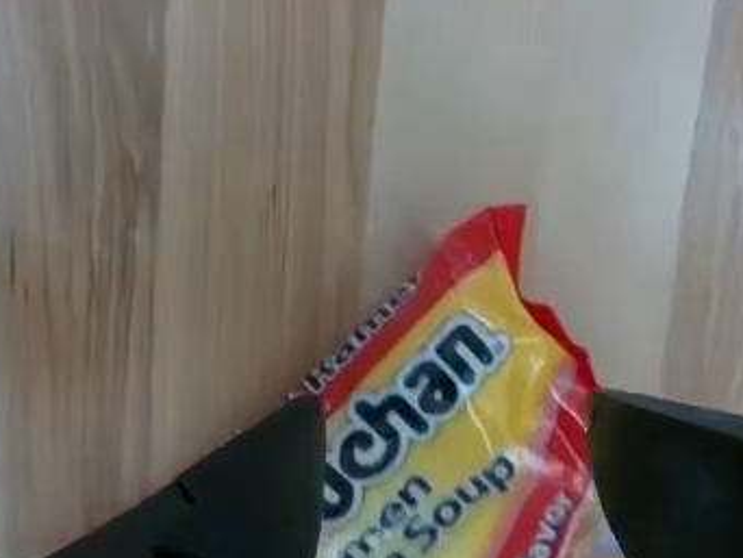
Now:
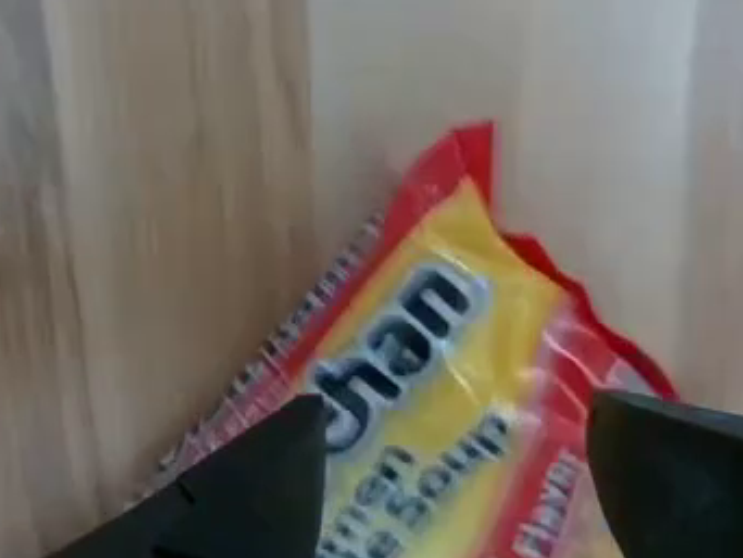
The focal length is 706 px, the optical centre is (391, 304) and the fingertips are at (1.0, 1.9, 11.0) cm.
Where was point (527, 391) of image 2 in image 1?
[533, 437]
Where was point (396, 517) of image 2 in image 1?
[411, 540]
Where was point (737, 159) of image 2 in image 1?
[721, 257]
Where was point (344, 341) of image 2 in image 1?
[383, 379]
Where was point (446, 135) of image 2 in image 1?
[482, 212]
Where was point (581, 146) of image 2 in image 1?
[591, 233]
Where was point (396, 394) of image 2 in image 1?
[424, 429]
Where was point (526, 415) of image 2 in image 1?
[531, 459]
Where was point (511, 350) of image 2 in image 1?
[523, 401]
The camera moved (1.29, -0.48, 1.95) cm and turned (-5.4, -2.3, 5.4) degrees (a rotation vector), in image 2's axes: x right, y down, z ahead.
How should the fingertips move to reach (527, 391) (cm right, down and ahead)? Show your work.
Match in image 1: (533, 437)
Lens distortion: small
Without the rotation = (533, 437) rotated by (5.4, 2.3, -5.4) degrees = (570, 355)
Shift in x = 570 - 527 = 43 px
Pixels from centre = 570 - 391 = 179 px
Depth = (focal length * move right - pixels from centre * move ahead) / shift = (706 * 1.29 - 179 * 1.95) / 43 = (910.74 - 349.05) / 43 = 561.69 / 43 = 13.1 cm
Right of the camera = (x - centre x) * depth / focal length = (527 - 391) * 13.1 / 706 = 2.5 cm
Down from the camera = (y - centre y) * depth / focal length = (391 - 304) * 13.1 / 706 = 1.6 cm
Offset = (right, down, depth) - fingertips = (2.5, 1.6, 13.1) - (1.0, 1.9, 11.0) = (1.5, -0.3, 2.1) cm
Between the fingers? no
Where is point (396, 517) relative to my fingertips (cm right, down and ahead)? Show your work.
Match in image 1: (411, 540)
Lens distortion: small
Without the rotation = (411, 540) rotated by (5.4, 2.3, -5.4) degrees = (457, 465)
Shift in x = 457 - 396 = 61 px
Pixels from centre = 457 - 391 = 66 px
Depth = (focal length * move right - pixels from centre * move ahead) / shift = (706 * 1.29 - 66 * 1.95) / 61 = (910.74 - 128.7) / 61 = 782.04 / 61 = 12.8 cm
Right of the camera = (x - centre x) * depth / focal length = (396 - 391) * 12.8 / 706 = 0.1 cm
Down from the camera = (y - centre y) * depth / focal length = (517 - 304) * 12.8 / 706 = 3.9 cm
Offset = (right, down, depth) - fingertips = (0.1, 3.9, 12.8) - (1.0, 1.9, 11.0) = (-0.9, 2.0, 1.8) cm
Between the fingers? no
